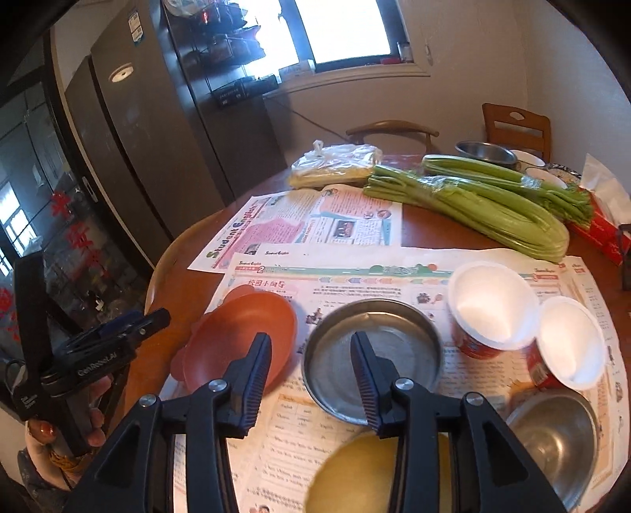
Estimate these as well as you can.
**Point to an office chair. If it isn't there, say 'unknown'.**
unknown

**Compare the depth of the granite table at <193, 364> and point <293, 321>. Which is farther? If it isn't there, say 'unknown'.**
unknown

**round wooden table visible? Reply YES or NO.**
YES.

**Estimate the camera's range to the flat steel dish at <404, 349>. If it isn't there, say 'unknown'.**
22.9 cm, roughly.

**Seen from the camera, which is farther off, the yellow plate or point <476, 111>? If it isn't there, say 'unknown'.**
Point <476, 111> lies farther out.

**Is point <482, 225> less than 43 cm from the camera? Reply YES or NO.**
YES.

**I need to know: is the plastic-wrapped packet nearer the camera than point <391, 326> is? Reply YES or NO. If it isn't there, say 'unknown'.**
NO.

